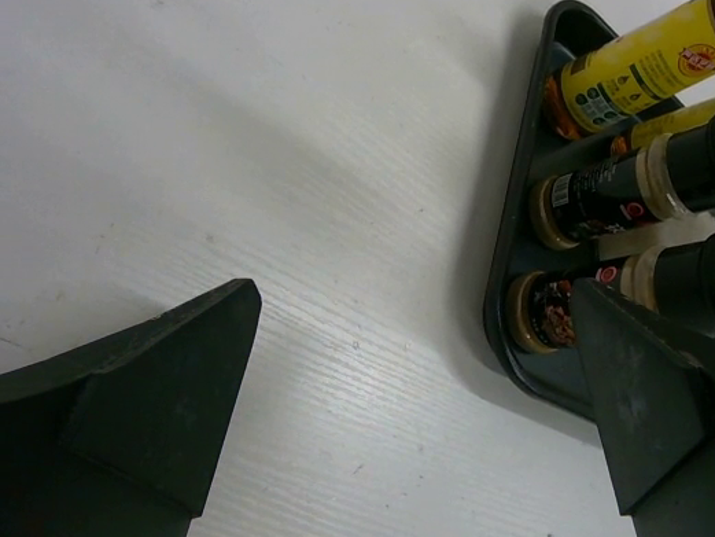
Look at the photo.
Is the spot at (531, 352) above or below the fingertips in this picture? The spot at (531, 352) appears below the fingertips in the picture.
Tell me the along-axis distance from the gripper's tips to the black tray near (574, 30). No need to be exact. About 0.23m, forward only.
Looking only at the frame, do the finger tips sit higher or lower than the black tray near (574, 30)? In the frame, the finger tips appear lower than the black tray near (574, 30).
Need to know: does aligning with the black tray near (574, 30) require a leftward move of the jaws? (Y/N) N.
